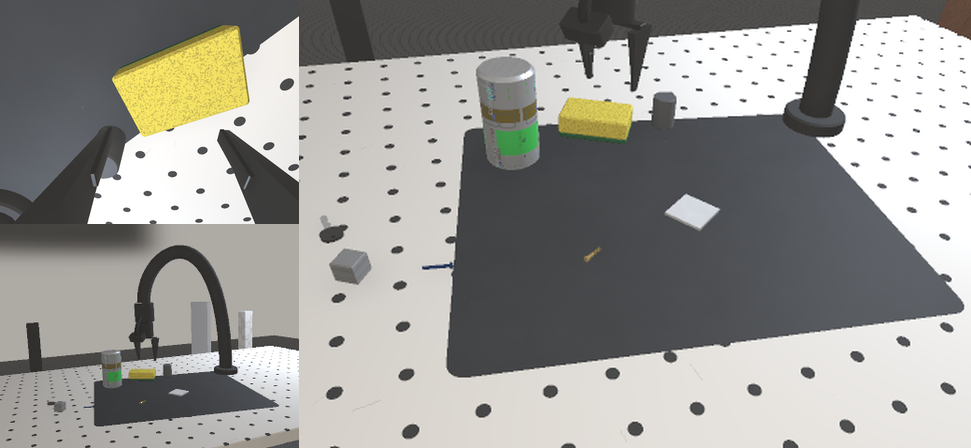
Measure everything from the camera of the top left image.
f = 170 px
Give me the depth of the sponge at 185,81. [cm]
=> From the viewpoint of this photo, the sponge at 185,81 is 12.4 cm away.
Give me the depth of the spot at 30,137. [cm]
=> From the viewpoint of this photo, the spot at 30,137 is 19.4 cm away.
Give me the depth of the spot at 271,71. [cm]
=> From the viewpoint of this photo, the spot at 271,71 is 14.9 cm away.
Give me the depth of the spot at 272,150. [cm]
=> From the viewpoint of this photo, the spot at 272,150 is 19.3 cm away.
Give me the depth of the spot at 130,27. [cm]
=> From the viewpoint of this photo, the spot at 130,27 is 13.5 cm away.
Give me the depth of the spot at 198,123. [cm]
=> From the viewpoint of this photo, the spot at 198,123 is 17.8 cm away.
